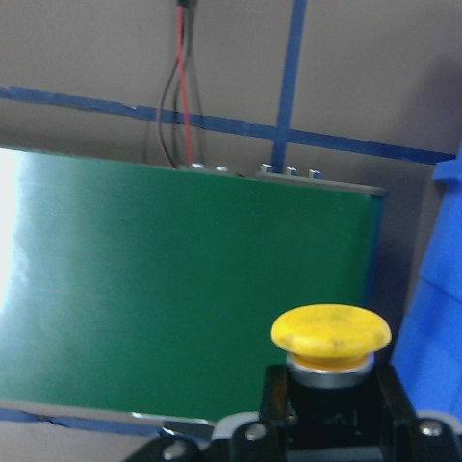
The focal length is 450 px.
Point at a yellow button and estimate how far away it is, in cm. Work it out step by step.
Location: (329, 337)
Opposite edges: (271, 337), (390, 337)
Span in pixels = 390 - 271 = 119 px
Actual span: about 4.0 cm
Depth = focal length * actual span / span in pixels = 450 * 4.0 / 119 = 15.1 cm
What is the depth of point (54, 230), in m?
0.258
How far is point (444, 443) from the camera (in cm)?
10.7
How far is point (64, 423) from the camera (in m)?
0.341
